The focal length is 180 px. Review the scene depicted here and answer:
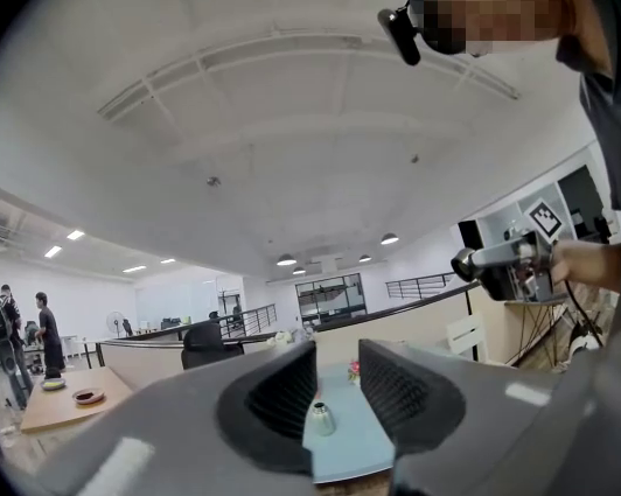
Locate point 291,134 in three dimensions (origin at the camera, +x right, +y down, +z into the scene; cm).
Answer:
(-31.6, -170.6, 242.4)

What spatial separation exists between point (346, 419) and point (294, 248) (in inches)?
225.09

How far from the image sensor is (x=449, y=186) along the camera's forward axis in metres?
3.361

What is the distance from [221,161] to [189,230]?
1.307 m

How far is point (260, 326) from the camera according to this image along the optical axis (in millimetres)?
5972

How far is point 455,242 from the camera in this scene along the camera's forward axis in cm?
382.8

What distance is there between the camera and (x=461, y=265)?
0.219m

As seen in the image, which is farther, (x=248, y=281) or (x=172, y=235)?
(x=248, y=281)

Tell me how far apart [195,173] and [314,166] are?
6.884ft

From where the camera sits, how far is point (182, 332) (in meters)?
2.452

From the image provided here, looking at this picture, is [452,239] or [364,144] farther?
[452,239]

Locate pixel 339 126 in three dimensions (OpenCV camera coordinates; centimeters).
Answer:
(39.3, -184.1, 235.2)

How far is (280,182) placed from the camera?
331.9 cm

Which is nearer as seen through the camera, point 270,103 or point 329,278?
point 270,103

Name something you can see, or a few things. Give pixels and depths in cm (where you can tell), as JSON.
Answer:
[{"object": "pale blue worktop", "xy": [357, 451]}, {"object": "black office chair", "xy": [203, 341], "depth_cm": 97.9}, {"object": "small metal cup", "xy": [321, 419], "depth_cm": 42.1}, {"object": "wooden table", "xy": [65, 406]}]

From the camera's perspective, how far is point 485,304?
3.414ft

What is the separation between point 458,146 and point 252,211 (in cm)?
457.6

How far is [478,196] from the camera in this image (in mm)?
3026
